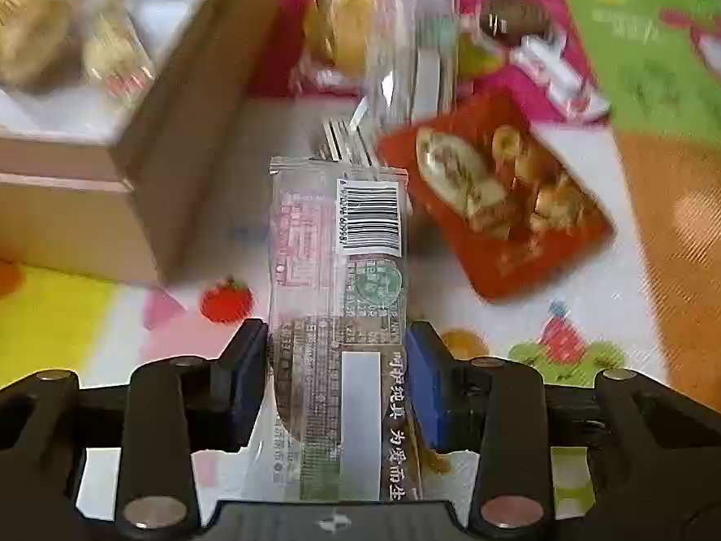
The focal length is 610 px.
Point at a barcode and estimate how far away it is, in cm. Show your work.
Pixel: (368, 205)
Edge pixels: (369, 253), (370, 181)
Size in pixels = sqrt((370 - 369)^2 + (253 - 181)^2) = 72 px
Real size ≈ 1.8 cm
Depth = focal length * real size / size in pixels = 610 * 1.8 / 72 = 15.2 cm
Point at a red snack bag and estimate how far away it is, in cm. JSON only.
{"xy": [512, 212], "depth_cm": 21.4}
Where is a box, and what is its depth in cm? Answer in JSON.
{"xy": [97, 194], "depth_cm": 17.3}
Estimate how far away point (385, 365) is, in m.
0.128
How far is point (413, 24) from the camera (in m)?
0.254
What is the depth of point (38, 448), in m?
0.064
